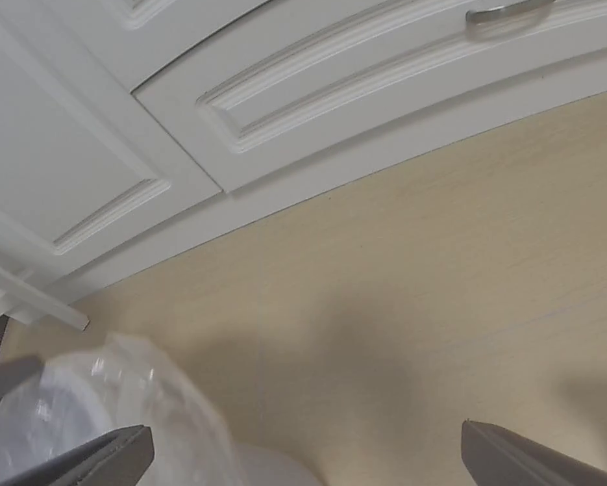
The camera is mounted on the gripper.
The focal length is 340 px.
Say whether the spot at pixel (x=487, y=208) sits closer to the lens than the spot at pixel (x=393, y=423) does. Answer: no
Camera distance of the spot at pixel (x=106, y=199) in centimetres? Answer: The camera is 44 cm from the spot at pixel (x=106, y=199).
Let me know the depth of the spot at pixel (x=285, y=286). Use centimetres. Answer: 43 cm from the camera.
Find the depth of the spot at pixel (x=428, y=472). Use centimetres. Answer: 25 cm or so.
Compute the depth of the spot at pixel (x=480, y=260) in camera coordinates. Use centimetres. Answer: The camera is 33 cm from the spot at pixel (x=480, y=260).
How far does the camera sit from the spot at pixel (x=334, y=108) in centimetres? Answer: The camera is 37 cm from the spot at pixel (x=334, y=108).
